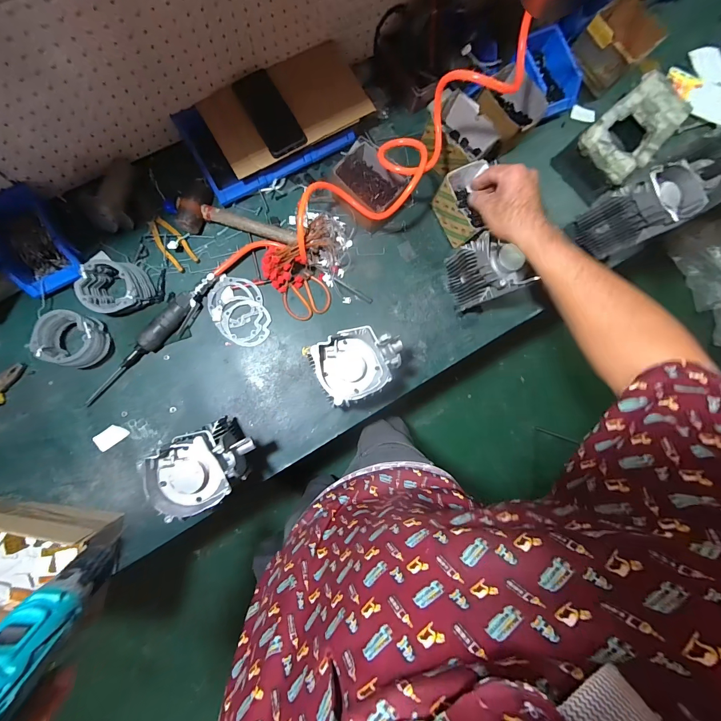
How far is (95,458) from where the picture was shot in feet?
2.128

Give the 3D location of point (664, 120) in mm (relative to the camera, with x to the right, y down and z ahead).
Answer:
(749, -594, 838)

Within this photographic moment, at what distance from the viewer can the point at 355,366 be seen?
576 millimetres

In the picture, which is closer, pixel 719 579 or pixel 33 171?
pixel 719 579

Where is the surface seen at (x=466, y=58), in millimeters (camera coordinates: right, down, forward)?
(232, -665, 739)

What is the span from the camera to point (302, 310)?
29.39 inches

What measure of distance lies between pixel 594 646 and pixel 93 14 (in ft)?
2.858

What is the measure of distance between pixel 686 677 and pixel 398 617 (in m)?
0.136

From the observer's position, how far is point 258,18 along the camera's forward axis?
0.609 metres

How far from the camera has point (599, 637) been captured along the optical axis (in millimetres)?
159

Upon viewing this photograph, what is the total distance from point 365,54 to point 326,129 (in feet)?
0.770

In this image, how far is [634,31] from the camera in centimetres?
87.5

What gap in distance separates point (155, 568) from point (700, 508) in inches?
60.09

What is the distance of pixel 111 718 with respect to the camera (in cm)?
110.4

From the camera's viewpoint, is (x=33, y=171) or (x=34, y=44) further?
(x=33, y=171)

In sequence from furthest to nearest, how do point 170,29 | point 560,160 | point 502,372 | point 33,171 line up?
point 502,372 → point 560,160 → point 33,171 → point 170,29

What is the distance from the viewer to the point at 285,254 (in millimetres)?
673

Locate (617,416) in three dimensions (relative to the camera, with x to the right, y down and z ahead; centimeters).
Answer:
(23.7, 5.2, 31.2)

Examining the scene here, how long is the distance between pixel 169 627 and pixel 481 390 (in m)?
1.591

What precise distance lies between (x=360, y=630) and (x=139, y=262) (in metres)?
0.790

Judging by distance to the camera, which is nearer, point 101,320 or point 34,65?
point 34,65

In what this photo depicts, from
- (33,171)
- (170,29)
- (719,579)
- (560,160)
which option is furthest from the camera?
(560,160)

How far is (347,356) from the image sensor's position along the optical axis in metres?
0.575
